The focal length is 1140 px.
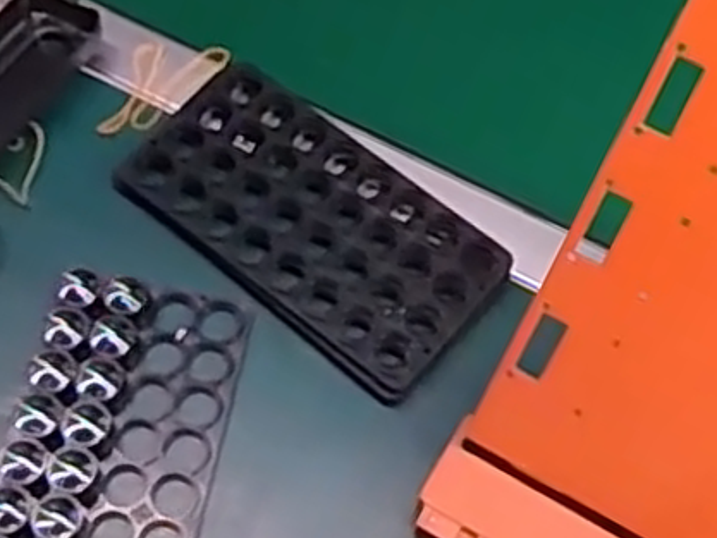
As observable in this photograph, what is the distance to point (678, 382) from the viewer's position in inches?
18.92

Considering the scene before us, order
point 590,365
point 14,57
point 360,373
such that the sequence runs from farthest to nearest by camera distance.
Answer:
1. point 14,57
2. point 360,373
3. point 590,365

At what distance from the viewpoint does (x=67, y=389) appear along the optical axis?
21.69 inches

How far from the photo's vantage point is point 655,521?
495 millimetres

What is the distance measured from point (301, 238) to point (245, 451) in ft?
0.396

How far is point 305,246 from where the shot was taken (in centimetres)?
60.7

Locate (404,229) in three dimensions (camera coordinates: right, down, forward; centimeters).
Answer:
(2.5, -2.0, 60.5)

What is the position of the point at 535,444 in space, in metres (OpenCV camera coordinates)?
(0.080, 0.079, 0.506)

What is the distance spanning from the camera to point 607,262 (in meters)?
0.479

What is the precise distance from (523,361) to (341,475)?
0.117 m

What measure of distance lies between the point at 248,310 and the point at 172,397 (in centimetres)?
6.2

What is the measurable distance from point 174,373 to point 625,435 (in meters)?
0.226

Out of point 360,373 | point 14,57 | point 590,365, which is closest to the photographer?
point 590,365

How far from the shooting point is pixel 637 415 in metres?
0.489

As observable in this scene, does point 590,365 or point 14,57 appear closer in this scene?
point 590,365

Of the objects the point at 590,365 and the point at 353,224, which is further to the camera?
the point at 353,224

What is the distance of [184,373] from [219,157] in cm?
12.3

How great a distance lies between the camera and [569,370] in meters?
0.493

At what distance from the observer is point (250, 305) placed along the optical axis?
599mm

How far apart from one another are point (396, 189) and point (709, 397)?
214 mm

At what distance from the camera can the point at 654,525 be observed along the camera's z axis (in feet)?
1.626

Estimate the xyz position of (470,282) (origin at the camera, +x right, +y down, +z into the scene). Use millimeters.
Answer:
(58, 7, 587)
